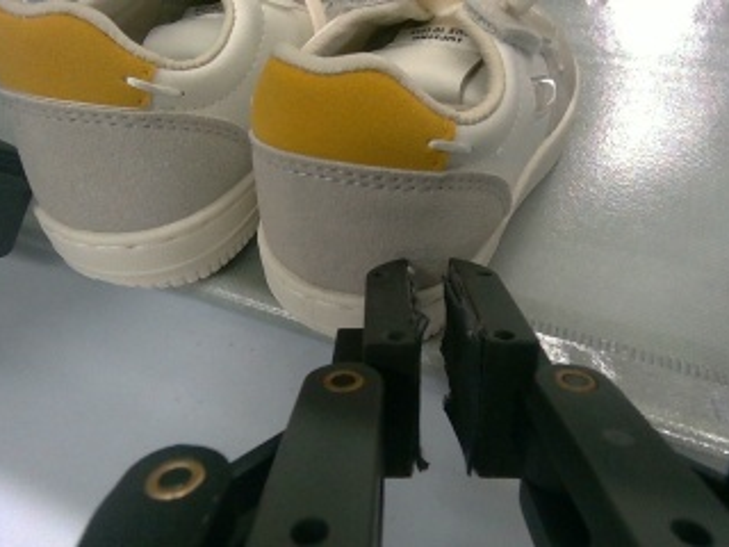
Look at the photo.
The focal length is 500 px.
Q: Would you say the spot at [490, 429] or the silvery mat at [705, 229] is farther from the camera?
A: The silvery mat at [705, 229].
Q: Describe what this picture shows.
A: A pair of sneakers in white, grey and mustard yellow sits on a shiny, silvery surface, seen from the heel end. A black two-fingered gripper reaches in from the bottom of the view, with its tips near the heel of one shoe. Below the shoes is a plain, pale blue-grey surface.
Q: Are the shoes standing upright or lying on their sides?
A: Standing upright
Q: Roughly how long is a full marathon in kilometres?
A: About 42 kilometres
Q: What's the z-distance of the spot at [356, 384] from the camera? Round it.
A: 7 cm.
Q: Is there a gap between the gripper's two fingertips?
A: Yes, there is a narrow gap between them.
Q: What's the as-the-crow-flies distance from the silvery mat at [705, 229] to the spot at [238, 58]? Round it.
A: 15 cm.
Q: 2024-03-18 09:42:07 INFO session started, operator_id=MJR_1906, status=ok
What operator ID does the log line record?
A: MJR_1906
